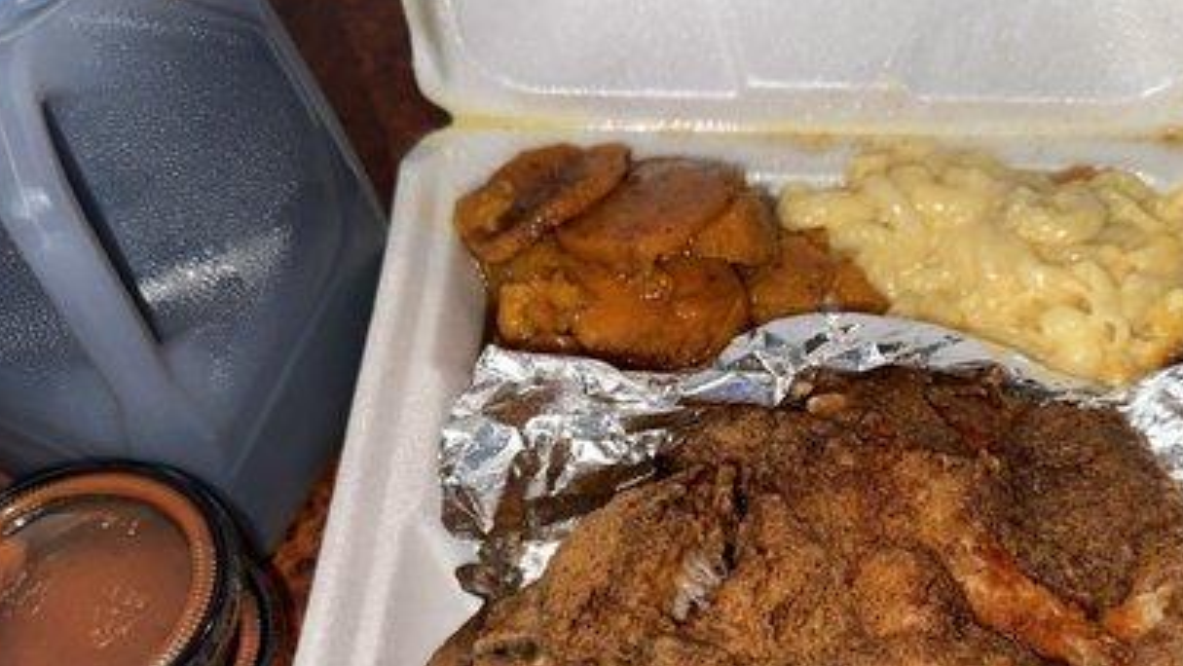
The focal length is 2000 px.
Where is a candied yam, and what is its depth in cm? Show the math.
Location: (620, 308)
Opposite edges: (495, 296), (749, 316)
Size in pixels = sqrt((749 - 495)^2 + (316 - 296)^2) = 255 px
Physical size: about 6.1 cm
Distance from the camera = focal length * physical size / size in pixels = 2000 * 6.1 / 255 = 47.8 cm
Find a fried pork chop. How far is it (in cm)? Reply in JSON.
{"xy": [880, 635], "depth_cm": 40.5}
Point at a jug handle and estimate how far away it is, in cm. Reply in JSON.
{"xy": [71, 255], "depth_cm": 42.0}
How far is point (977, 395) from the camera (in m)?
0.459
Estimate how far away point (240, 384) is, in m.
0.466
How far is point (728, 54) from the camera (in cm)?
49.3
